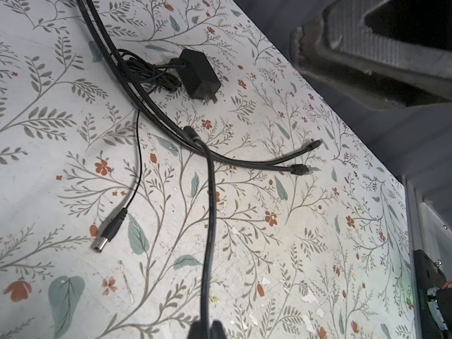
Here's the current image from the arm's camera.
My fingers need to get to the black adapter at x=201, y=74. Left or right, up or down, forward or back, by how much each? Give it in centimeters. To get to the black adapter at x=201, y=74: 0.0 centimeters to the left, 6.8 centimeters up and 25.9 centimeters forward.
